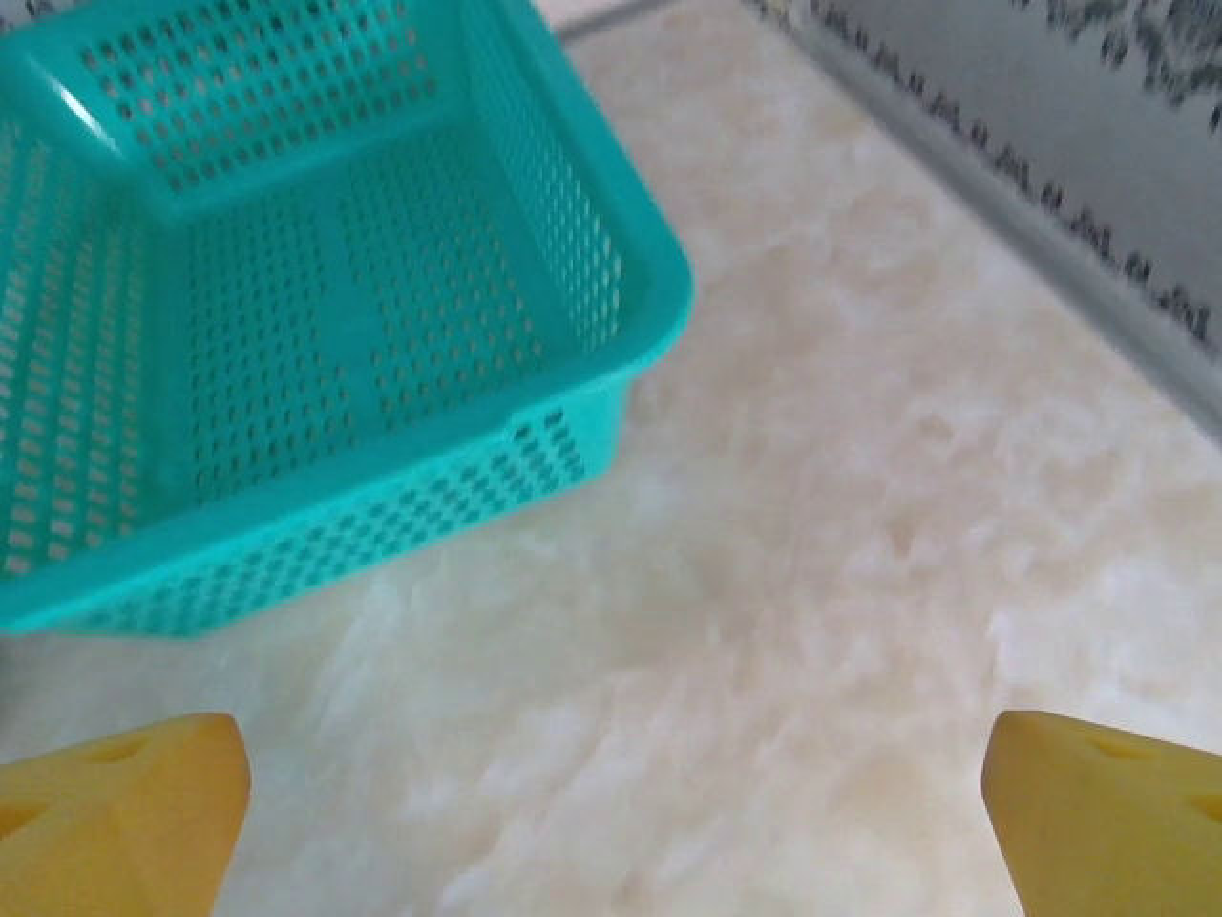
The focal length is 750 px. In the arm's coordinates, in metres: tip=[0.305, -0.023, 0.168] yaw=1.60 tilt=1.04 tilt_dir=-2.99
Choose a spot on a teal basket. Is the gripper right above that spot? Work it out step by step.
Teal basket: pixel (346, 276)
Spot straight below the gripper: (717, 866)
Error right in the image ≈ -0.167 m
Error up in the image ≈ 0.272 m
Image right, in the arm's axes = (cos(yaw), sin(yaw)) = (cos(1.60), sin(1.60)) = (-0.029, 1.000)
Image up, in the arm's axes = (-sin(yaw), cos(yaw)) = (-1.000, -0.029)
Move = error right × image right + error up × image up = -0.167 × (-0.029, 1.000) + 0.272 × (-1.000, -0.029) = (-0.267, -0.175) m
Goal = tip + move = (0.305, -0.023) + (-0.267, -0.175) = (0.038, -0.198) m
Length of the move = √((-0.267)² + (-0.175)²) = 0.319 m
Lined up (within 0.02 m)? 0.319 ≥ 0.02, so no
